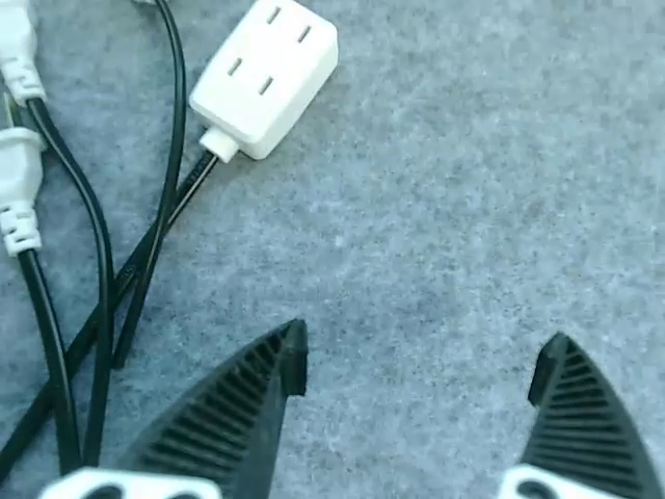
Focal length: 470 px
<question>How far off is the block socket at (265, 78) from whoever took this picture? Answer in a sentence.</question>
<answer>It's about 14.7 cm away.</answer>
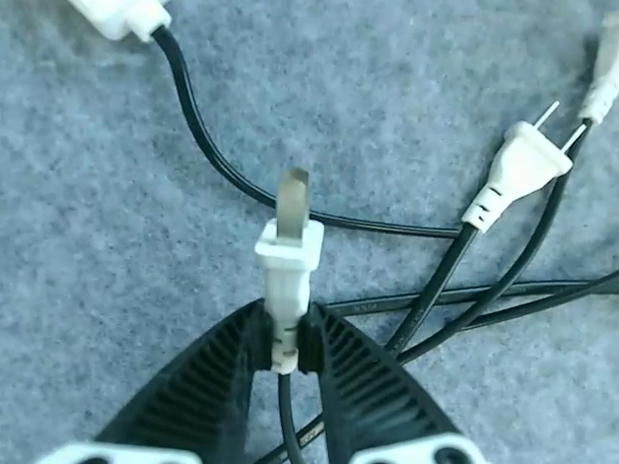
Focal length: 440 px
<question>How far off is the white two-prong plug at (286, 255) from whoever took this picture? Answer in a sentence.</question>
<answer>It's about 9.4 cm away.</answer>
